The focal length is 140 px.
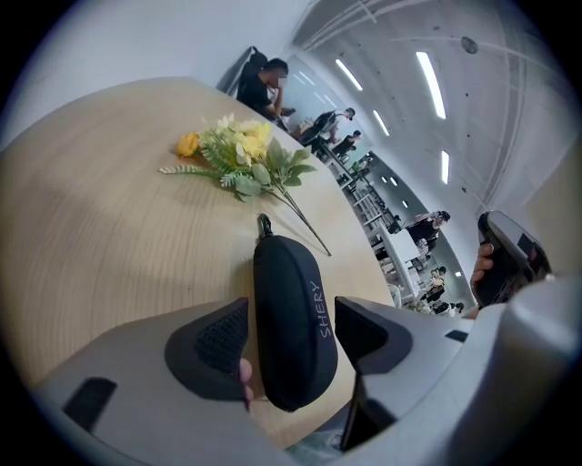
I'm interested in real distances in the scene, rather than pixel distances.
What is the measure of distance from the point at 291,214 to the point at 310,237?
0.06 metres

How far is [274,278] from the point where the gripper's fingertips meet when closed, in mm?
26

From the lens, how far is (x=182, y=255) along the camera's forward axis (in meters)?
0.10

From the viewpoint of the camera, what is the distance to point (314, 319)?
100 mm

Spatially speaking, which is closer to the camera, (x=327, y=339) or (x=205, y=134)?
(x=327, y=339)

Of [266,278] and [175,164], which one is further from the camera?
[175,164]

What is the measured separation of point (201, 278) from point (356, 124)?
230.10 inches

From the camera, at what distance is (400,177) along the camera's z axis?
3.61 metres

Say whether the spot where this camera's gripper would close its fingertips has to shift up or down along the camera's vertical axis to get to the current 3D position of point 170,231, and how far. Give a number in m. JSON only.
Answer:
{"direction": "up", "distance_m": 0.052}

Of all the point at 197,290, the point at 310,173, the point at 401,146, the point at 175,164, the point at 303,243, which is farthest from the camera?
the point at 401,146

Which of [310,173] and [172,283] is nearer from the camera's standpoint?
[172,283]

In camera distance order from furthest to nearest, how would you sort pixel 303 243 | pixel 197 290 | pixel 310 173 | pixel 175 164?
pixel 310 173 > pixel 303 243 > pixel 175 164 > pixel 197 290

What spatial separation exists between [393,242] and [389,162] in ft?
13.44

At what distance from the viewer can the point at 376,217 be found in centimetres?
397.1

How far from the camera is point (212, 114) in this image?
28.6 centimetres

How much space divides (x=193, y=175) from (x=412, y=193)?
525.2cm

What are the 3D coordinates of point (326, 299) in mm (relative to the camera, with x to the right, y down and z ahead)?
(55, 108, 198)

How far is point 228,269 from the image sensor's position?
0.13 metres

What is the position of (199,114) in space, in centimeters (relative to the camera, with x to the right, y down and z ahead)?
(-23.1, -29.3, 24.6)

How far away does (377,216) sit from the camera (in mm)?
3944

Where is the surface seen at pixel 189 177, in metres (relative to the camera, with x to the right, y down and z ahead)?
(-0.132, -0.068, 0.149)

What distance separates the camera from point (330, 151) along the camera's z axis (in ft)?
7.39

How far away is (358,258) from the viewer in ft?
1.23

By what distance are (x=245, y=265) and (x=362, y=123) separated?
5932 millimetres

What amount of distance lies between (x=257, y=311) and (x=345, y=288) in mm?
196

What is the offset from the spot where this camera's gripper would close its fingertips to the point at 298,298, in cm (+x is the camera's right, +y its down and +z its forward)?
(-0.2, 0.5, 0.0)

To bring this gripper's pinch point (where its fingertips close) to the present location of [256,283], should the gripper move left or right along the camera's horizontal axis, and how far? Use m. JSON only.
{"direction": "left", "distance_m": 0.041}
